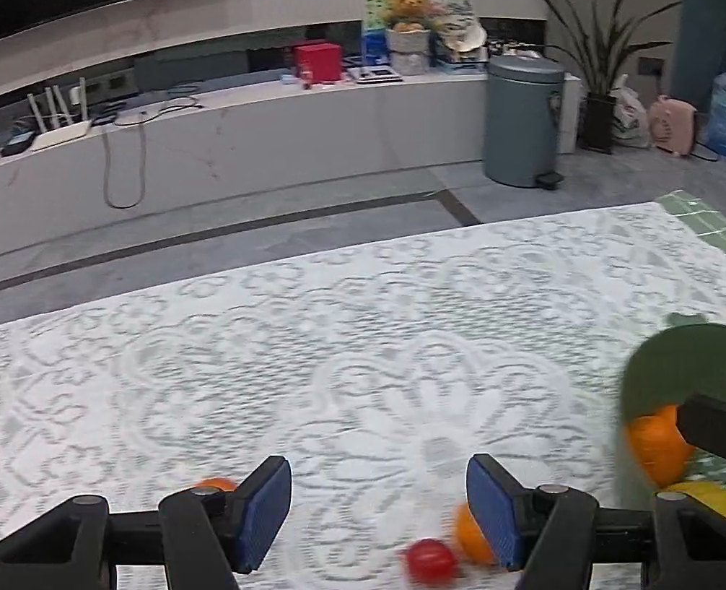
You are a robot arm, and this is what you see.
Q1. Check which of the tomato at (431, 562) and the spot at (208, 574) is farther from the camera.
A) the tomato at (431, 562) B) the spot at (208, 574)
A1. A

Q2. The spot at (52, 94) or the spot at (99, 304): which one is farther away from the camera?
A) the spot at (52, 94) B) the spot at (99, 304)
A2. A

Q3. I'd like to know which is nearer the camera: the spot at (249, 324) or the spot at (219, 79).
A) the spot at (219, 79) B) the spot at (249, 324)
A3. B

Q4. Is the spot at (615, 72) more than 3000 millimeters from where the picture was taken?
A) Yes B) No
A4. B

Q5. The spot at (183, 30): less than 670 millimeters from camera?
A) Yes B) No
A5. B

